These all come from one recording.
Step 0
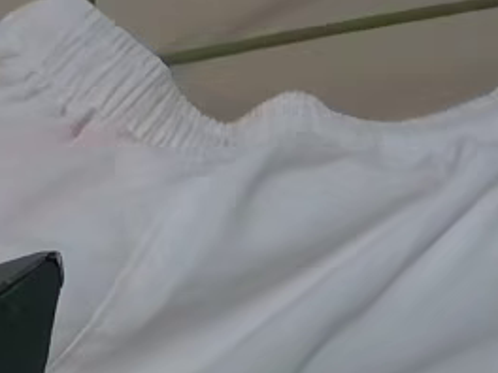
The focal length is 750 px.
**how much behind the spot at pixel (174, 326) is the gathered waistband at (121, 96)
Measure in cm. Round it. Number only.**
6

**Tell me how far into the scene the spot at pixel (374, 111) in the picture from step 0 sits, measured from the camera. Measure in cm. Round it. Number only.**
28

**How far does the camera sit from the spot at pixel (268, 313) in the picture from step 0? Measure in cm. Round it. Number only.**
20

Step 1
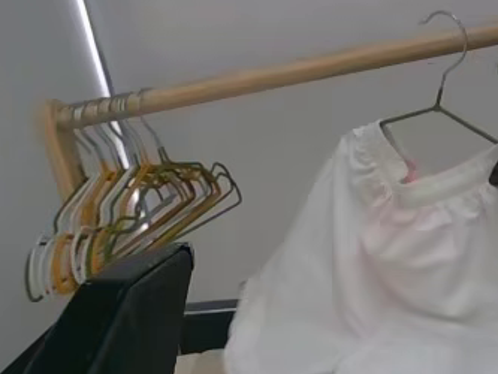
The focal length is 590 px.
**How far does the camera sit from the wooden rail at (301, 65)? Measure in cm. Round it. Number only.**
69

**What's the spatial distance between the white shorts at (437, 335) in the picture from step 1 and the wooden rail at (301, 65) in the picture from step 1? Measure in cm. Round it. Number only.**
34

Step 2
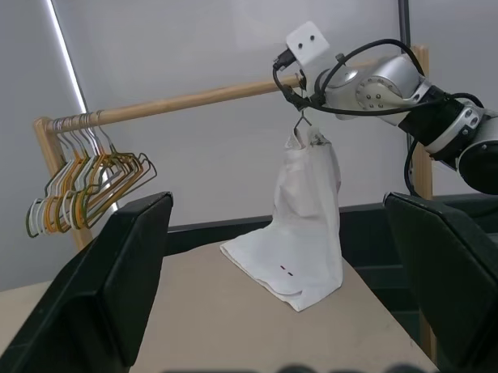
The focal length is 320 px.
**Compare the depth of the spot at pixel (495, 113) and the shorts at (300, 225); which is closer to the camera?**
spot at pixel (495, 113)

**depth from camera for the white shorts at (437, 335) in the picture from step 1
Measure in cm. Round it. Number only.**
58

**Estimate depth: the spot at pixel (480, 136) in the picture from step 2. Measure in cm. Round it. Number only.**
31

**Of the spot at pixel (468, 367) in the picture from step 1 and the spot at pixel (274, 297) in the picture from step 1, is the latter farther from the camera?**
yes

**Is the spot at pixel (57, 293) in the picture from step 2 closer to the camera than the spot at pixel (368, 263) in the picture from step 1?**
yes

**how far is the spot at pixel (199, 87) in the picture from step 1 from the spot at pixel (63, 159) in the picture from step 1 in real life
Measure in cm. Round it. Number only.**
18

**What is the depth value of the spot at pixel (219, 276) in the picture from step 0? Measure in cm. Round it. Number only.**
21

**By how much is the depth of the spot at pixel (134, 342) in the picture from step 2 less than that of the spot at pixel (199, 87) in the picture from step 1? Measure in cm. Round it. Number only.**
64

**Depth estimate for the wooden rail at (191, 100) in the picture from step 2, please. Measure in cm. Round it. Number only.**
65

